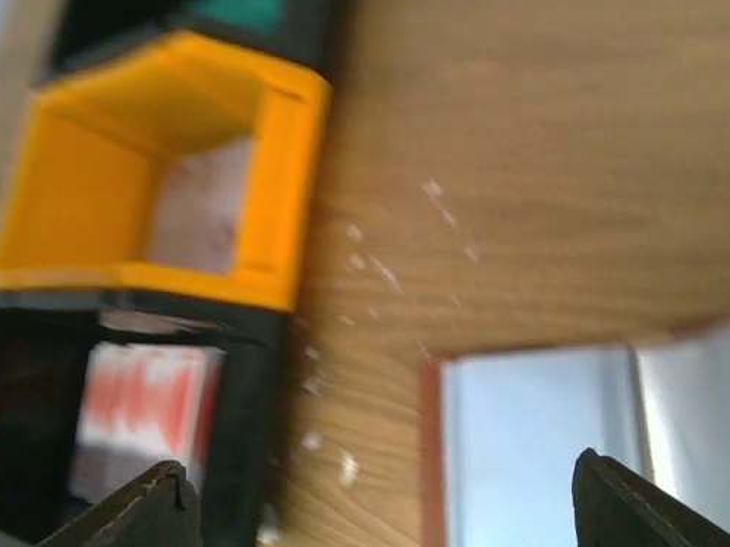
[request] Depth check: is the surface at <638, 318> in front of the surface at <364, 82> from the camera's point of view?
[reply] yep
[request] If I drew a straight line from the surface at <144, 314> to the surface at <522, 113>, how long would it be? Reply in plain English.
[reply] Approximately 18.9 centimeters.
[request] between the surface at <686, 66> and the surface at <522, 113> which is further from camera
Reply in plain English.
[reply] Looks like the surface at <522, 113>.
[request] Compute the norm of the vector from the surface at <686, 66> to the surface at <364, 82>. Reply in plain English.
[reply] Around 15.7 centimeters, point to point.
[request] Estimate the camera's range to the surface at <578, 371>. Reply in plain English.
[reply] The depth is 20.2 centimeters.
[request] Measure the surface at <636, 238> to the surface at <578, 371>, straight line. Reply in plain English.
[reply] Roughly 5.7 centimeters in a straight line.
